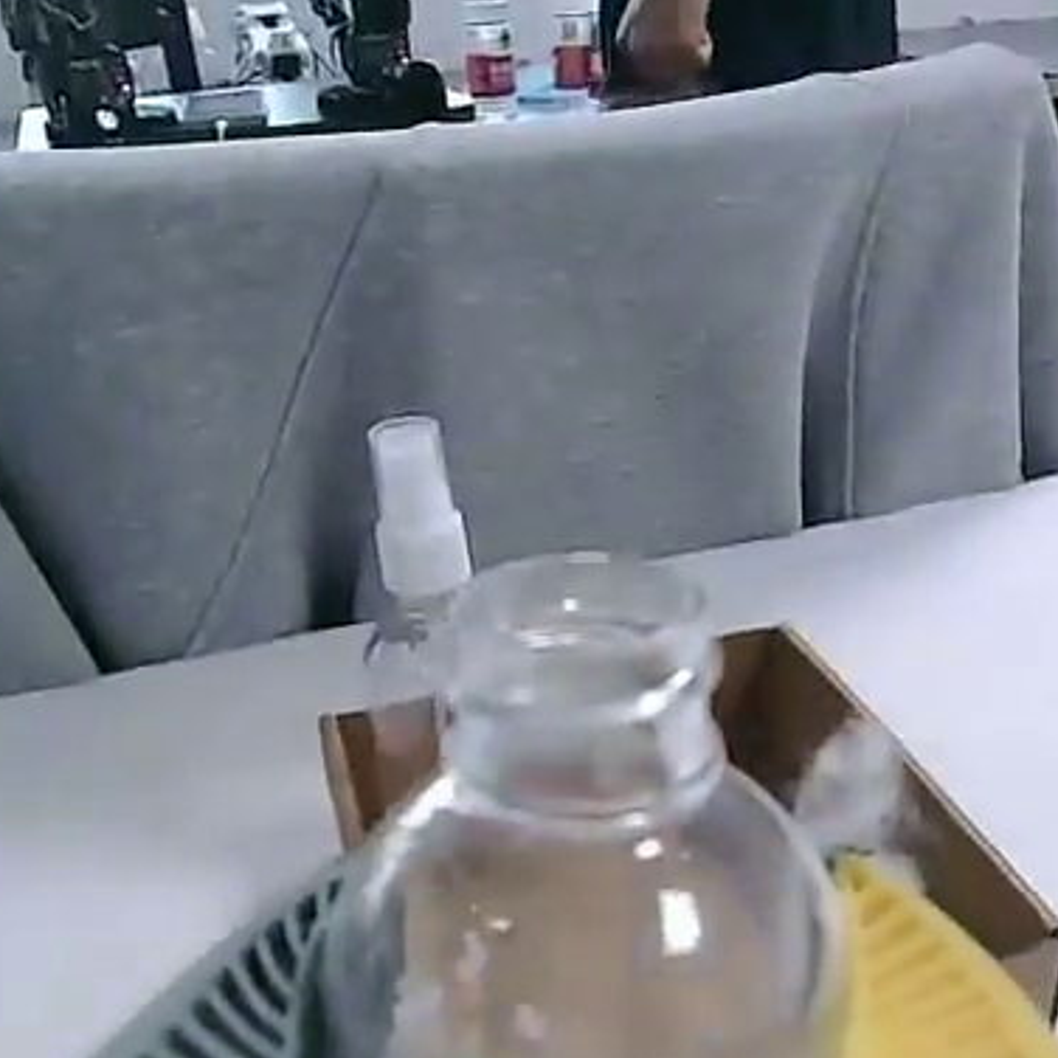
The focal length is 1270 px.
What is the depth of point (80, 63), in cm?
141.3
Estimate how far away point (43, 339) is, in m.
0.469
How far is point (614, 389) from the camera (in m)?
0.525
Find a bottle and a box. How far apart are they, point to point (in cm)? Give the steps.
Bottle: at (583, 958), depth ≈ 9.4 cm
Box: at (783, 699), depth ≈ 40.1 cm
Difference in the image plane ≈ 7.3 cm
Depth difference = 40.1 - 9.4 = 30.7 cm
Straight-line distance = √(difference in the image plane² + depth difference²) = √(7.3² + 30.7²) = 31.6 cm
